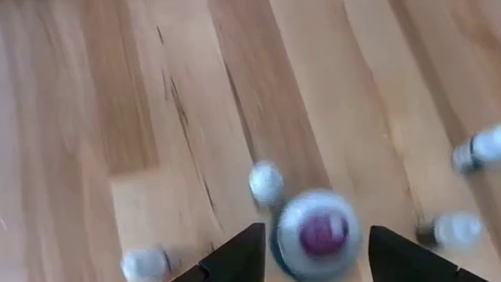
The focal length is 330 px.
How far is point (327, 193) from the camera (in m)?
0.207
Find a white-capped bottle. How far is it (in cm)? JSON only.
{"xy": [492, 145], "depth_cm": 18.1}
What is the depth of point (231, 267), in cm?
7.3
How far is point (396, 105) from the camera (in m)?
0.224
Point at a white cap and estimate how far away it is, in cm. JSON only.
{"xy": [266, 177], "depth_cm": 16.4}
